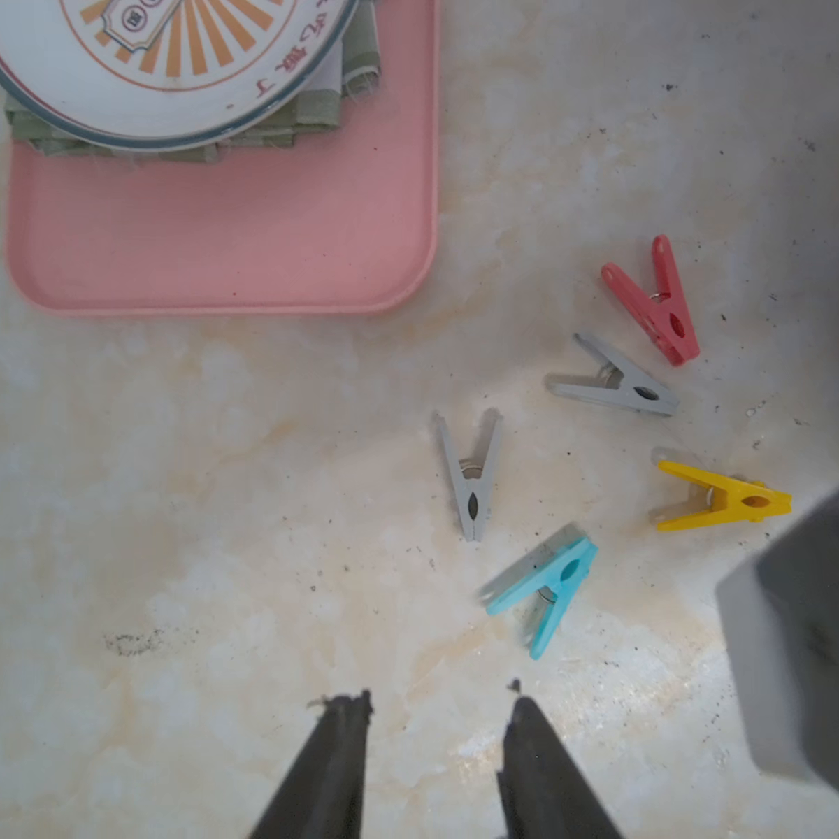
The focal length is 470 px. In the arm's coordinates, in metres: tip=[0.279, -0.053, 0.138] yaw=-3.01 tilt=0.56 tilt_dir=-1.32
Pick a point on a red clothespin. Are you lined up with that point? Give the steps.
Red clothespin: at (652, 310)
Where the gripper would land: (437, 580)
Offset right in the image ≈ 0.097 m
Offset up in the image ≈ 0.115 m
Image right, in the arm's axes = (cos(yaw), sin(yaw)) = (cos(-3.01), sin(-3.01)) = (-0.991, -0.131)
Image up, in the arm's axes = (-sin(yaw), cos(yaw)) = (0.131, -0.991)
Move = offset right × image right + offset up × image up = 0.097 × (-0.991, -0.131) + 0.115 × (0.131, -0.991) = (-0.081, -0.127) m
Target = tip + move = (0.279, -0.053) + (-0.081, -0.127) = (0.198, -0.180) m
Length of the move = √((-0.081)² + (-0.127)²) = 0.151 m
Lined up (within 0.02 m)? 0.151 ≥ 0.02, so no
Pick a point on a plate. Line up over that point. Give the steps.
Plate: at (167, 59)
Where the gripper would land: (437, 580)
Offset right in the image ≈ -0.129 m
Offset up in the image ≈ 0.236 m
Image right, in the arm's axes = (cos(yaw), sin(yaw)) = (cos(-3.01), sin(-3.01)) = (-0.991, -0.131)
Image up, in the arm's axes = (-sin(yaw), cos(yaw)) = (0.131, -0.991)
Move = offset right × image right + offset up × image up = -0.129 × (-0.991, -0.131) + 0.236 × (0.131, -0.991) = (0.159, -0.217) m
Target = tip + move = (0.279, -0.053) + (0.159, -0.217) = (0.438, -0.270) m
Length of the move = √(0.159² + (-0.217)²) = 0.269 m
Lined up to begin with (within 0.02 m)? 0.269 ≥ 0.02, so no
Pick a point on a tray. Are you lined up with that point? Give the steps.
Tray: at (225, 224)
Where the gripper would land: (437, 580)
Offset right in the image ≈ -0.107 m
Offset up in the image ≈ 0.165 m
Image right, in the arm's axes = (cos(yaw), sin(yaw)) = (cos(-3.01), sin(-3.01)) = (-0.991, -0.131)
Image up, in the arm's axes = (-sin(yaw), cos(yaw)) = (0.131, -0.991)
Move = offset right × image right + offset up × image up = -0.107 × (-0.991, -0.131) + 0.165 × (0.131, -0.991) = (0.128, -0.149) m
Target = tip + move = (0.279, -0.053) + (0.128, -0.149) = (0.407, -0.202) m
Length of the move = √(0.128² + (-0.149)²) = 0.196 m
Lined up (within 0.02 m)? 0.196 ≥ 0.02, so no
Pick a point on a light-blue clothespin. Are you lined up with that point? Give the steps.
Light-blue clothespin: at (547, 593)
Where the gripper would land: (437, 580)
Offset right in the image ≈ 0.050 m
Offset up in the image ≈ -0.004 m
Image right, in the arm's axes = (cos(yaw), sin(yaw)) = (cos(-3.01), sin(-3.01)) = (-0.991, -0.131)
Image up, in the arm's axes = (-sin(yaw), cos(yaw)) = (0.131, -0.991)
Move = offset right × image right + offset up × image up = 0.050 × (-0.991, -0.131) + (-0.004) × (0.131, -0.991) = (-0.050, -0.003) m
Target = tip + move = (0.279, -0.053) + (-0.050, -0.003) = (0.229, -0.056) m
Length of the move = √((-0.050)² + (-0.003)²) = 0.050 m
Lined up (within 0.02 m)? 0.050 ≥ 0.02, so no
